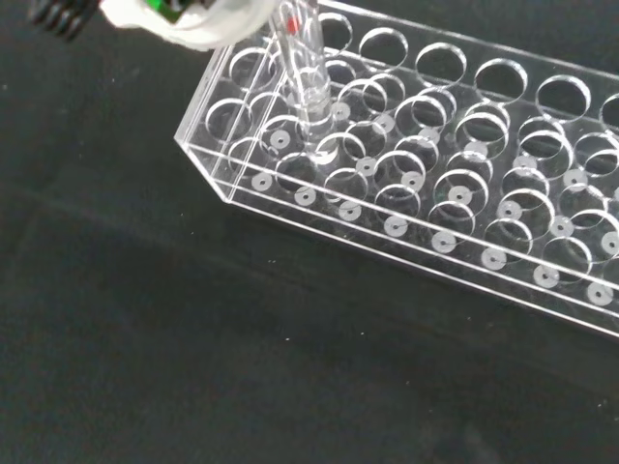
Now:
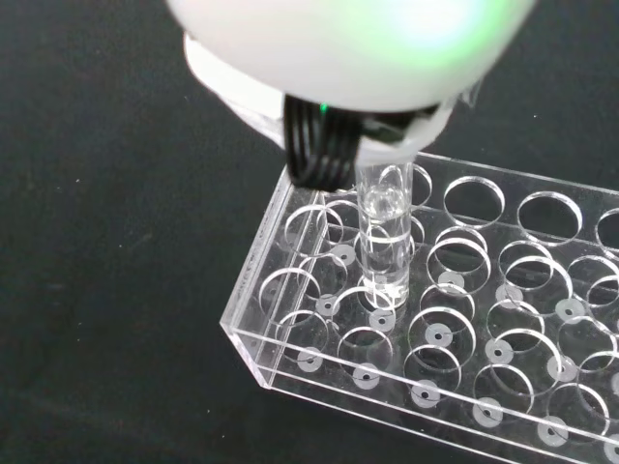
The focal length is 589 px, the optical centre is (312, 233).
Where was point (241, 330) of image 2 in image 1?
[193, 144]
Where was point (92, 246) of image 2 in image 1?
[90, 78]
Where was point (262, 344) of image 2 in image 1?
[218, 160]
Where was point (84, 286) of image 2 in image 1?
[84, 112]
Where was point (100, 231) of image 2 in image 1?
[96, 66]
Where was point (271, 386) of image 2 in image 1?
[231, 200]
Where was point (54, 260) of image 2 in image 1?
[59, 89]
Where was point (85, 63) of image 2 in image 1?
out of view
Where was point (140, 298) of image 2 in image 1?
[130, 124]
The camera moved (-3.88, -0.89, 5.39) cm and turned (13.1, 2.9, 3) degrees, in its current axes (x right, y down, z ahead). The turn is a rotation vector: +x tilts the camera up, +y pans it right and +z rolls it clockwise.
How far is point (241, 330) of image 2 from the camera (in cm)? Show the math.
In image 1: (193, 144)
Lens distortion: small
Corrected for the turn = (193, 144) rotated by (-13.1, -2.9, -3) degrees = (161, 286)
Shift in x = 161 − 241 = -80 px
Pixels from centre = 161 − 312 = -151 px
Depth = (focal length × move right − pixels from centre × move ahead) ÷ shift = (589 × (-3.88) − (-151) × 5.39) ÷ (-80) = (-2285.32 − (-813.89)) ÷ (-80) = -1471.43 ÷ (-80) = 18.4 cm
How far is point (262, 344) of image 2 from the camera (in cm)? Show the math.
In image 1: (218, 160)
Lens distortion: small
Corrected for the turn = (218, 160) rotated by (-13.1, -2.9, -3) degrees = (187, 301)
Shift in x = 187 − 262 = -75 px
Pixels from centre = 187 − 312 = -125 px
Depth = (focal length × move right − pixels from centre × move ahead) ÷ shift = (589 × (-3.88) − (-125) × 5.39) ÷ (-75) = (-2285.32 − (-673.75)) ÷ (-75) = -1611.57 ÷ (-75) = 21.5 cm
